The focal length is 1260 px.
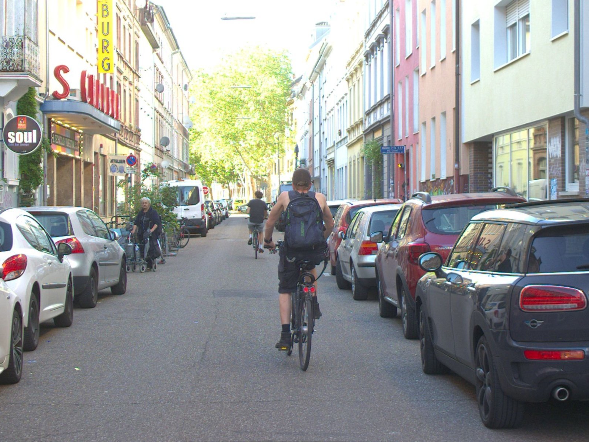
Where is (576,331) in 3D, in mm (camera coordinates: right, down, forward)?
(1717, 670, 7704)

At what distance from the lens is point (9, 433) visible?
8.38 metres

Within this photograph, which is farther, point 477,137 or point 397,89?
point 397,89

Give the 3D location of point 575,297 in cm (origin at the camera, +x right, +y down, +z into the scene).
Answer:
(174, 47, 785)

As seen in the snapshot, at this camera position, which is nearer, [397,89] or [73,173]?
[73,173]

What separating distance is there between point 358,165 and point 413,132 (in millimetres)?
26095

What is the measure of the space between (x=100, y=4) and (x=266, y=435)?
41997mm

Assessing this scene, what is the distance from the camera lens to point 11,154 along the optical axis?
3198 cm

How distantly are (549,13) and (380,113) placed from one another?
113ft

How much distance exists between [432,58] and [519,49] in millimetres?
11792

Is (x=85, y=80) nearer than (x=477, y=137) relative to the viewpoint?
No

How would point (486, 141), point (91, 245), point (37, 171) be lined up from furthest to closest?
point (37, 171)
point (486, 141)
point (91, 245)

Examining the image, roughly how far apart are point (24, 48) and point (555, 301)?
25.0 m

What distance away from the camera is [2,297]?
9.38 metres

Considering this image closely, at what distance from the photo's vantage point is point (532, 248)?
8.11 m

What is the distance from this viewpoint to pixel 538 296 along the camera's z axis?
7898mm

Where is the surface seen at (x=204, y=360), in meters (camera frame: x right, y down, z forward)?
(-0.85, 1.30, 11.84)

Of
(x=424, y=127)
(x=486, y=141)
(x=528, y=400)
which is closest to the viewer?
(x=528, y=400)

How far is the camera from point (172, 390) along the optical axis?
9927 mm

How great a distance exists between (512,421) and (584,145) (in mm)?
14976

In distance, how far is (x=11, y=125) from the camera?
32.0 m

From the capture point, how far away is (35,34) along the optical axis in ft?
102

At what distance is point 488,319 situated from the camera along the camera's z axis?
27.2ft
